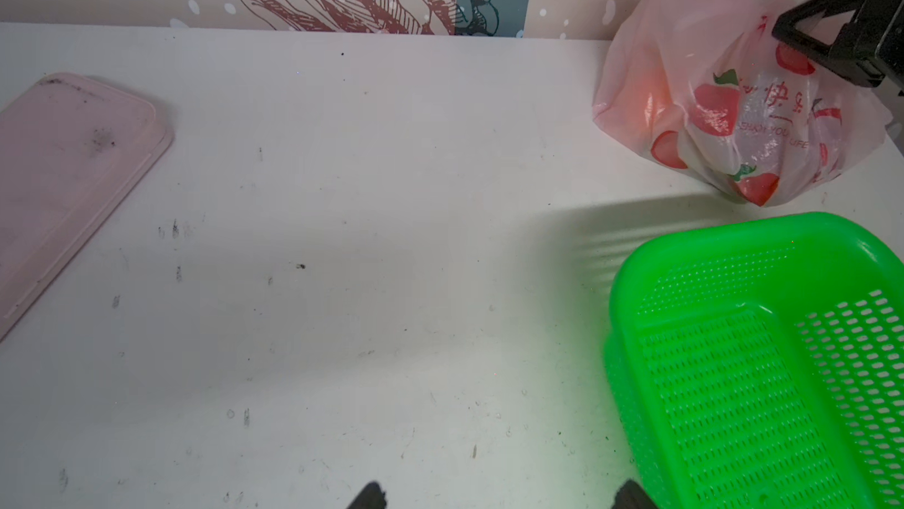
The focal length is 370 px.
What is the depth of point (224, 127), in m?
0.335
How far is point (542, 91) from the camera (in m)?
0.434
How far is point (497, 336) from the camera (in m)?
0.314
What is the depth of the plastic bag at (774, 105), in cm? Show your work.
Actual size: about 26.8 cm
Endpoints: (619, 29), (869, 152)
Apparent size = sqrt((869 - 619)^2 + (152 - 29)^2) = 279 px
Distance = focal length * actual size / apparent size = 370 * 26.8 / 279 = 35.5 cm
